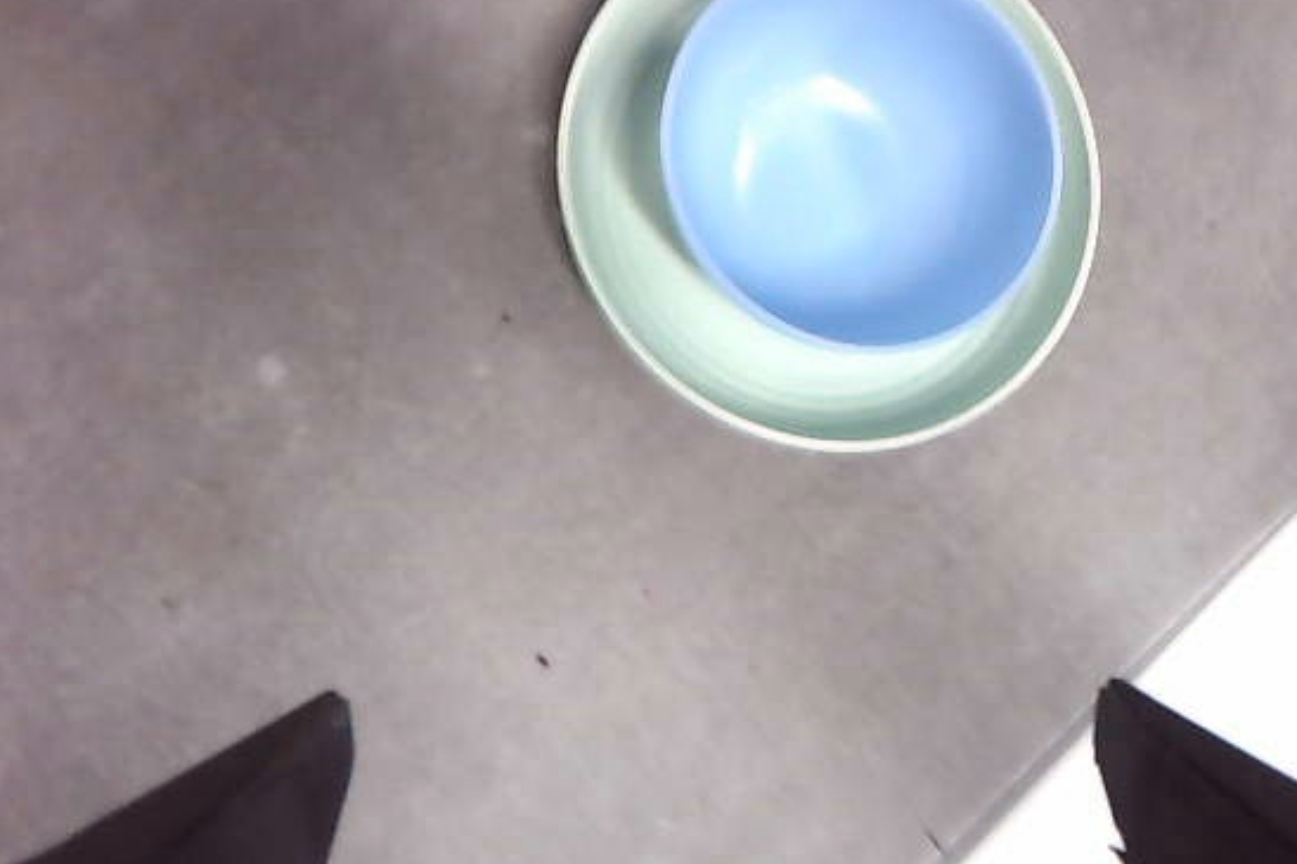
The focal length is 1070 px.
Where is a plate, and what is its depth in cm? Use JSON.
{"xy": [663, 304], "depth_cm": 38.9}
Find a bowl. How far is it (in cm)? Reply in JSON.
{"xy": [860, 138], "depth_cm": 40.9}
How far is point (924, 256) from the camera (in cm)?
39.2
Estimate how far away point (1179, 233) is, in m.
0.44
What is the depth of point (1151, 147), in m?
0.44
